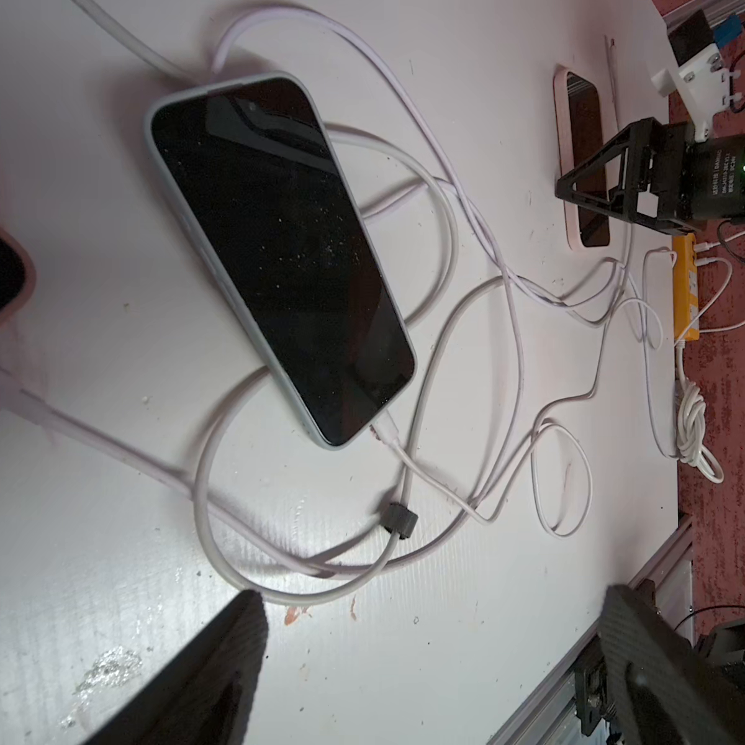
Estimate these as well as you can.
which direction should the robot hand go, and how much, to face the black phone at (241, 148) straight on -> Left by 3.1 inches, then up by 3.4 inches.
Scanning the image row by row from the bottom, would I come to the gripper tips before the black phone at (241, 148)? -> Yes.
